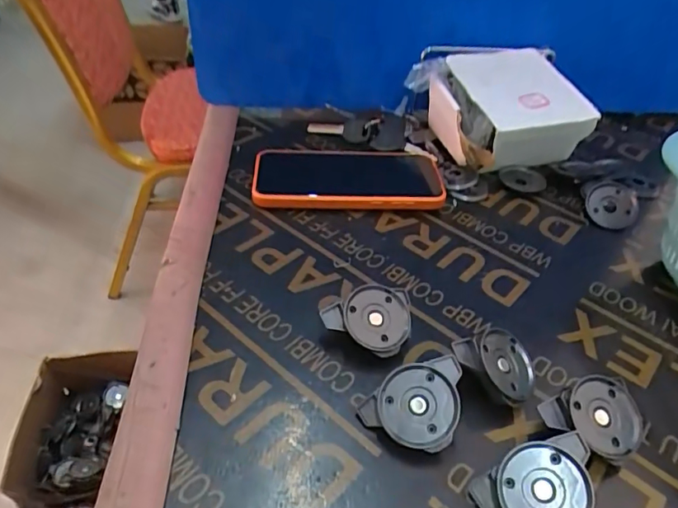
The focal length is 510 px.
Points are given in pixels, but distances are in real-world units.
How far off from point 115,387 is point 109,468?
26.02 inches

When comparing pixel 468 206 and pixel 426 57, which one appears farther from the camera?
pixel 426 57

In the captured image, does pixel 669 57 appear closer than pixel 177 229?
No

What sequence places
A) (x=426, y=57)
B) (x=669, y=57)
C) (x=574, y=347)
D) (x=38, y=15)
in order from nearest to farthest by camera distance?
(x=574, y=347) → (x=426, y=57) → (x=669, y=57) → (x=38, y=15)

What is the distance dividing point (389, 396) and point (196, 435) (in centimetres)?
10.6

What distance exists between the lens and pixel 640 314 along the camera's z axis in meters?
0.363

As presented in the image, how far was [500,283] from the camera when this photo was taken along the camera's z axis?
0.378 meters

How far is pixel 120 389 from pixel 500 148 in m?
0.713

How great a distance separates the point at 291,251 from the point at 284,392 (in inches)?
4.90

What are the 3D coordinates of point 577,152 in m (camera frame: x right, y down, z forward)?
(0.248, -0.105, 0.524)

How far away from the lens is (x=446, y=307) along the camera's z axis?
351 mm

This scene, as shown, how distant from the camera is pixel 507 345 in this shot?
307 mm

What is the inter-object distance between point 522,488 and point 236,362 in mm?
170

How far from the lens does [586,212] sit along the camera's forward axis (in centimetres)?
44.4

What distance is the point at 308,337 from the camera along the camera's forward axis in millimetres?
322

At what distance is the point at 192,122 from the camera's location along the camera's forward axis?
115.1 centimetres

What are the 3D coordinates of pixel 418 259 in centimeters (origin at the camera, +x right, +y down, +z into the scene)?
(6.1, 0.4, 38.9)

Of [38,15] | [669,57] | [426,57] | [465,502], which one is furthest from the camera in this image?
[38,15]

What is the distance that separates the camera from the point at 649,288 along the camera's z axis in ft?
1.272

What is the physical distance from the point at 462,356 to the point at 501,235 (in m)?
0.163

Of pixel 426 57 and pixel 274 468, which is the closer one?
pixel 274 468

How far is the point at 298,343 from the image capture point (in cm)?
31.8

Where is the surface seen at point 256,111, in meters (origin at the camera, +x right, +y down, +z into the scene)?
(-0.093, -0.160, 0.567)
